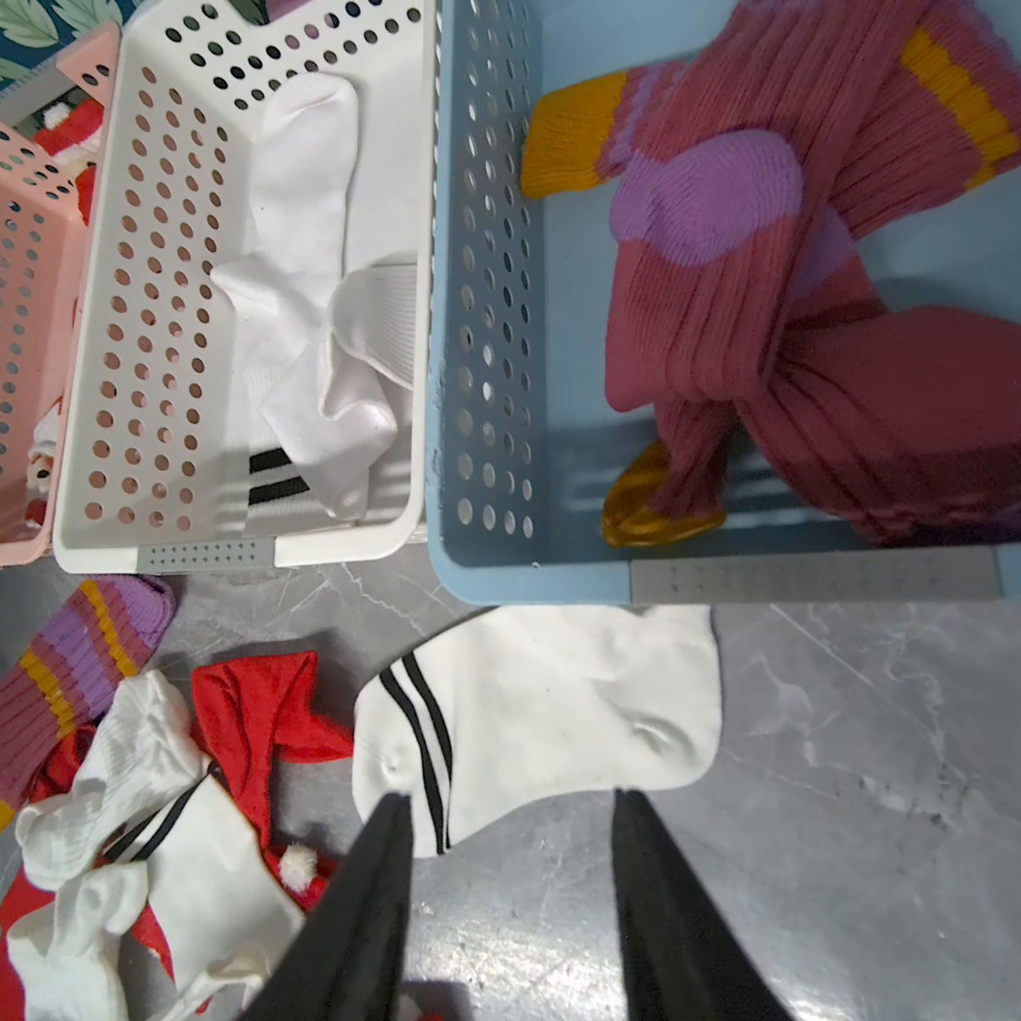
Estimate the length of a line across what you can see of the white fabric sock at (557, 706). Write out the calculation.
Physical size ≈ 17.1 cm
Edge pixels: (353, 764), (717, 661)
Size in the image = √((717 − 353)² + (764 − 661)²) = 378 px
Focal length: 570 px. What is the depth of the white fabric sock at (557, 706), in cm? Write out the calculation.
Distance = focal length × physical size / size in the image = 570 × 17.1 / 378 = 25.8 cm
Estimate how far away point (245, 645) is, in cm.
32.7
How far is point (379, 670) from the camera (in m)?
0.287
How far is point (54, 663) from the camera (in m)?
0.373
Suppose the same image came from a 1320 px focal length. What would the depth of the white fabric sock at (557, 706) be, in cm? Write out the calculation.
Distance = focal length × physical size / size in the image = 1320 × 17.1 / 378 = 59.7 cm
